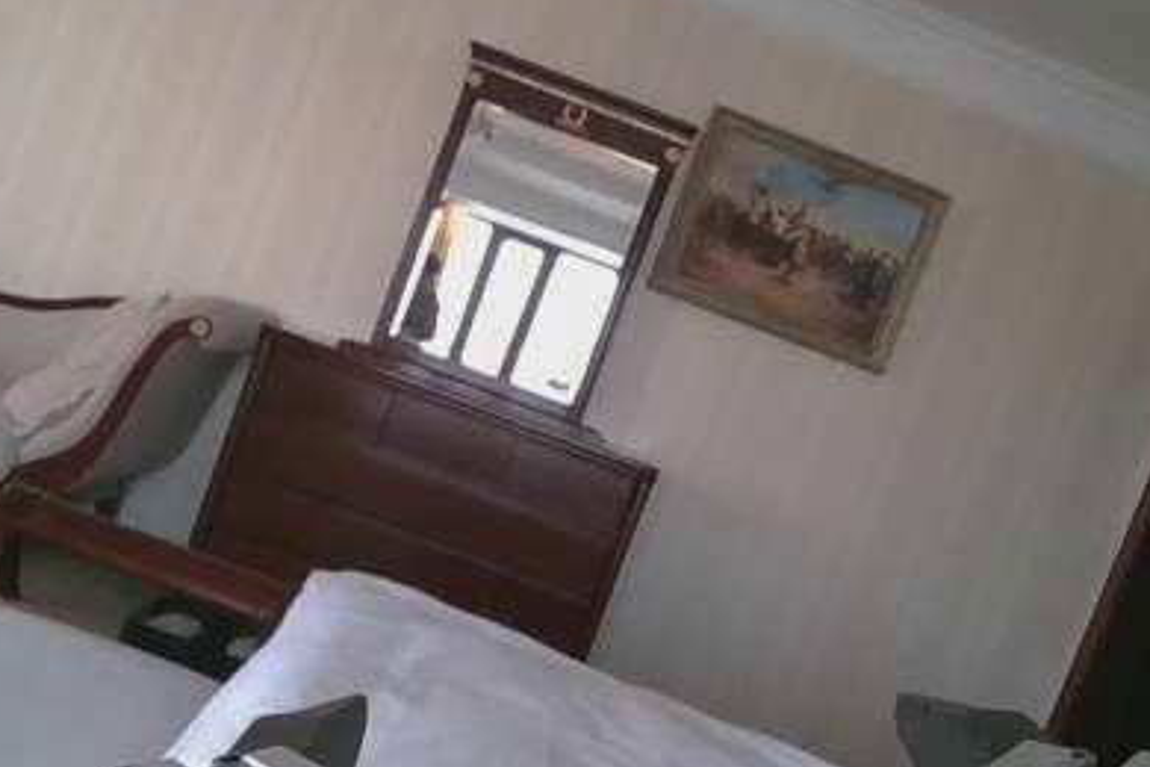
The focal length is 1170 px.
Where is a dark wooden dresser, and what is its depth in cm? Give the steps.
Position in the image: (361, 464)
Edge pixels: (231, 431), (619, 563)
Apparent size = √((619 - 231)² + (563 - 431)²) = 410 px
Physical size ≈ 113.9 cm
Depth = focal length × physical size / apparent size = 1170 × 113.9 / 410 = 325.0 cm
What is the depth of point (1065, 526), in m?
3.789
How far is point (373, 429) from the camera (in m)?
3.230
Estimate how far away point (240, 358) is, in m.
3.417
